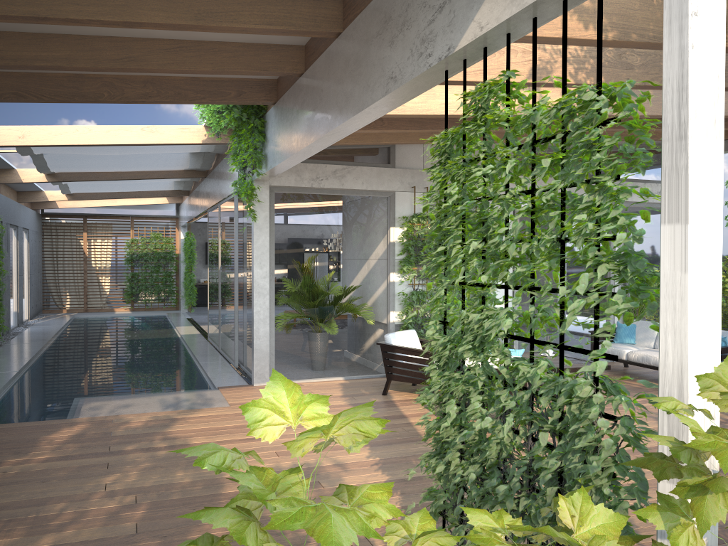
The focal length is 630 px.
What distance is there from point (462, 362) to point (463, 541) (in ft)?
2.87

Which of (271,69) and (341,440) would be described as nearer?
(341,440)

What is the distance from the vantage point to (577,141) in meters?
2.40

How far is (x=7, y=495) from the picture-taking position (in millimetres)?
4446

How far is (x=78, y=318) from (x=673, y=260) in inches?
759

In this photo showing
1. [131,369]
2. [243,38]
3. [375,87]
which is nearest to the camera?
[375,87]

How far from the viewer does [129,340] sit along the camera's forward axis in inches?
538

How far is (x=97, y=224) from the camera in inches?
794

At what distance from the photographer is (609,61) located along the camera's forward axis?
5.84 meters

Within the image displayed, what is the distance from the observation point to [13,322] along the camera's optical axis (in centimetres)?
1522

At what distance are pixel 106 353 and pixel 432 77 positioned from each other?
998 centimetres

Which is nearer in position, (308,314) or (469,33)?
(469,33)

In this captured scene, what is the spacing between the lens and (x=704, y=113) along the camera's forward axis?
6.17ft

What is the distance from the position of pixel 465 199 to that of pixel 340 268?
563cm

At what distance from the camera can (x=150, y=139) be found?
356 inches

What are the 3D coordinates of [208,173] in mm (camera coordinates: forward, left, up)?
(13098, 3227, 2075)

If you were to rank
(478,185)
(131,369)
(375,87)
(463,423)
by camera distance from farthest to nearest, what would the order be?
(131,369)
(375,87)
(463,423)
(478,185)

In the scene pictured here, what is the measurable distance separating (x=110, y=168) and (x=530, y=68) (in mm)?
8913

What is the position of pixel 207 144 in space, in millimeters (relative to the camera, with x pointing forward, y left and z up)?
(9423, 2343, 1918)

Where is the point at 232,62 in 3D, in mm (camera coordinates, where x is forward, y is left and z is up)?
(5663, 1185, 1887)

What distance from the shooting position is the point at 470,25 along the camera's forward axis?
9.80 feet

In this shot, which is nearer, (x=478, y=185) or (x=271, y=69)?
(x=478, y=185)

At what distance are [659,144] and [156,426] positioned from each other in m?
9.09
